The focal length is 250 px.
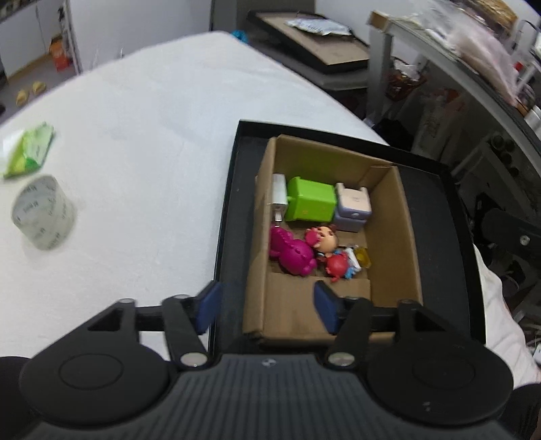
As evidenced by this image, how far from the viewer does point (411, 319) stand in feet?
0.25

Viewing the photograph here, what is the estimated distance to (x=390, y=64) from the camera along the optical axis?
0.46m

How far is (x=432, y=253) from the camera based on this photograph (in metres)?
0.35

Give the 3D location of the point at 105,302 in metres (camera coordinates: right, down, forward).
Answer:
(-0.187, 0.088, 0.236)

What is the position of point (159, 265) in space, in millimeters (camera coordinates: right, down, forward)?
(-126, 47, 271)

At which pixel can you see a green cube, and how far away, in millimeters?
(311, 200), 284 millimeters

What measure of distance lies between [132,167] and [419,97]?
36.66 inches

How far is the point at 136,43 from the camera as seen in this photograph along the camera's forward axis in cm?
108.3

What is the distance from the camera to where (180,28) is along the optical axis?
1204 millimetres

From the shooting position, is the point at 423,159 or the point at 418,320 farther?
the point at 423,159

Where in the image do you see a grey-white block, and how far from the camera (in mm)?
(353,206), 292 mm

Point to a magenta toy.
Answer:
[292,252]

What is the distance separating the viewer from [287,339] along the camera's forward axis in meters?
0.17

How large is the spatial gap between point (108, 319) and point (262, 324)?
0.12 meters

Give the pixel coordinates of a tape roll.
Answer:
(42, 216)

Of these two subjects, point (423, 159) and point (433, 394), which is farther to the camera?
point (423, 159)

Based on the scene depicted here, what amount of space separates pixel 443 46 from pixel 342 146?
1.023 ft

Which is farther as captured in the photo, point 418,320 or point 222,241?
point 222,241

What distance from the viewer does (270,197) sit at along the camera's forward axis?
0.22 m

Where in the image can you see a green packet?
[28, 150]

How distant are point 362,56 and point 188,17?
1230 millimetres

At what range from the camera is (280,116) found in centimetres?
42.9
